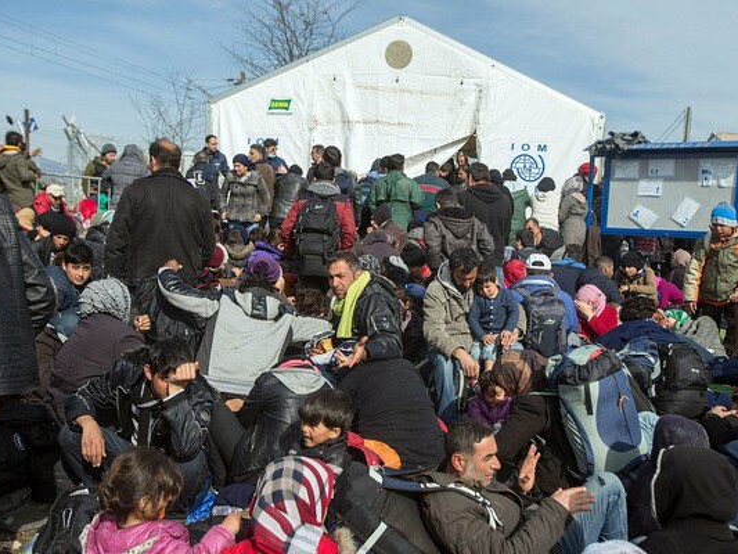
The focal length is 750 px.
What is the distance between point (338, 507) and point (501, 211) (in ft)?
18.9

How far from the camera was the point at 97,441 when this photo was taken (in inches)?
165

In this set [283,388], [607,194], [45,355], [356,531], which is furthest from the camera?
[607,194]

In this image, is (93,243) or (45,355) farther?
(93,243)

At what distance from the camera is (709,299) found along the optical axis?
7.12 metres

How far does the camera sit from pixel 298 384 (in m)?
4.42

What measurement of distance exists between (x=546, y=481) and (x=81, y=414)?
8.76 feet

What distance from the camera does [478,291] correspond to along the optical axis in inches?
237

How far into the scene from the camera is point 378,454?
13.0 feet

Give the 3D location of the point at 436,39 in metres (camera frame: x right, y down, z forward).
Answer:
(1.20, -4.21, 13.31)

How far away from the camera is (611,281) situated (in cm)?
768

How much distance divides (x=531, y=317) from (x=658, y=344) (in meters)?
1.17

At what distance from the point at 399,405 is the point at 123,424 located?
1640 mm

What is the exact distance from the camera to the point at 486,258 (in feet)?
24.4

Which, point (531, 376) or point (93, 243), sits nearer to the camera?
point (531, 376)

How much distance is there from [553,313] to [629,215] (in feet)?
12.9

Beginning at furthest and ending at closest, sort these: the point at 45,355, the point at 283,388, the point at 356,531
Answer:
the point at 45,355, the point at 283,388, the point at 356,531

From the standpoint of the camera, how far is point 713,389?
563 centimetres

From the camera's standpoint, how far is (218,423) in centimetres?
452

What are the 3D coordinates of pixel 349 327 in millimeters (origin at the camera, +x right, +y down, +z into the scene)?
(-141, 370, 5499)

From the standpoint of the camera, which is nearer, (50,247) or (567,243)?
(50,247)

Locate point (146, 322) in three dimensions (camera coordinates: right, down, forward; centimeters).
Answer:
(-164, 33, 554)

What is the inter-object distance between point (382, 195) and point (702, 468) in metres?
7.32
